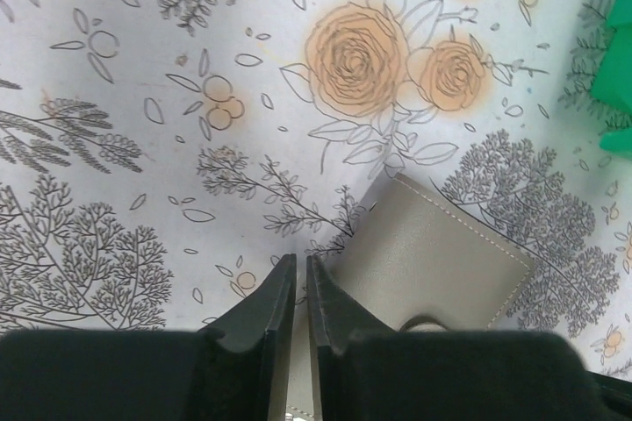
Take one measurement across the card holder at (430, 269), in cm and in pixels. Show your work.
Physical size ≈ 7.1 cm
Edge pixels: (361, 224), (499, 316)
Size in pixels = √((499 − 361)² + (316 − 224)²) = 166 px
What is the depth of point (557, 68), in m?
0.16
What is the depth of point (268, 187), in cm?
14.1
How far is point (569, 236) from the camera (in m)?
0.18
